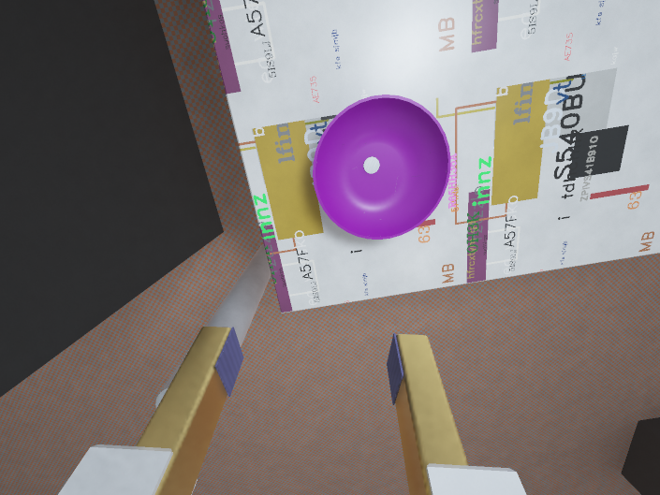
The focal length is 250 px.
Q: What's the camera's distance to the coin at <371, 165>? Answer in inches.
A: The depth is 12.2in.
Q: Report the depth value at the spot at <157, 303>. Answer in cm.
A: Looks like 116.1cm.
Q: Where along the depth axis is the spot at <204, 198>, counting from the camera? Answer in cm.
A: I'd say 94.1cm.
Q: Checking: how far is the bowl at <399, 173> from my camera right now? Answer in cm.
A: Approximately 31.7cm.
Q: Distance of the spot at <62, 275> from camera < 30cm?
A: No.
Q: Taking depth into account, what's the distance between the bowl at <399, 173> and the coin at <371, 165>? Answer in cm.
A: Just about 3.8cm.
